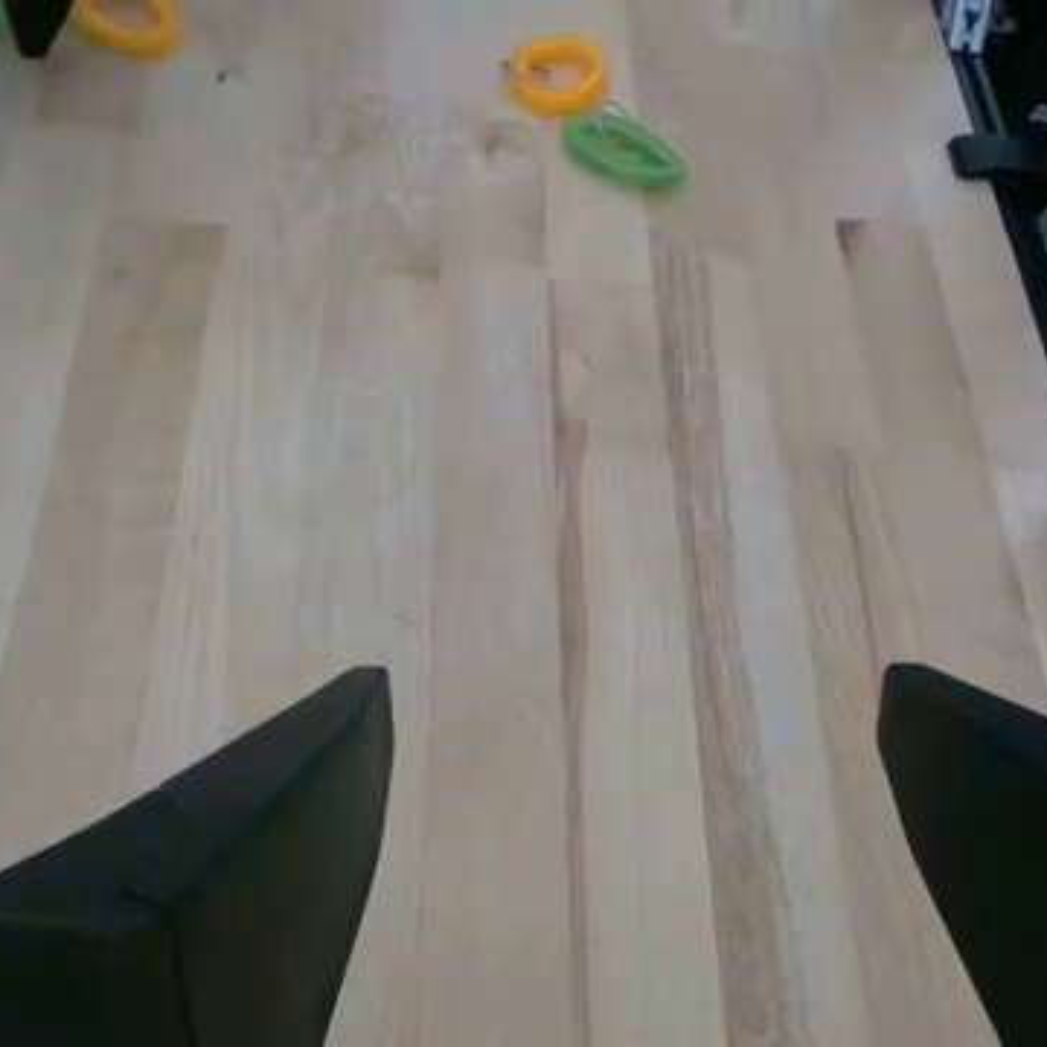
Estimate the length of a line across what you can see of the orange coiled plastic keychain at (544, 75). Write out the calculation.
Real size ~ 5.0 cm
Edge pixels: (507, 75), (609, 75)
Apparent size = 609 - 507 = 102 px
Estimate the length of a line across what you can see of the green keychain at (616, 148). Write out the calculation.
Real size ~ 5.8 cm
Edge pixels: (574, 116), (669, 188)
Apparent size = sqrt((669 - 574)**2 + (188 - 116)**2) = 119 px
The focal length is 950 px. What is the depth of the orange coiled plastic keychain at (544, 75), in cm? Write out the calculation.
Distance = focal length * real size / apparent size = 950 * 5.0 / 102 = 46.6 cm
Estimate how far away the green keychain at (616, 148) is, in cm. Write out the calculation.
Distance = focal length * real size / apparent size = 950 * 5.8 / 119 = 46.3 cm
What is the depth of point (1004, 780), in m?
0.08
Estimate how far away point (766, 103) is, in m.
0.48
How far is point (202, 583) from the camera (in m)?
0.33
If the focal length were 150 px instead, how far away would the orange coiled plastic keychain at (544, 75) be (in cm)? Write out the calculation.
Distance = focal length * real size / apparent size = 150 * 5.0 / 102 = 7.4 cm
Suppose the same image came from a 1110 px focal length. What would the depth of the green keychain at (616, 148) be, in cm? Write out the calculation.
Distance = focal length * real size / apparent size = 1110 * 5.8 / 119 = 54.1 cm
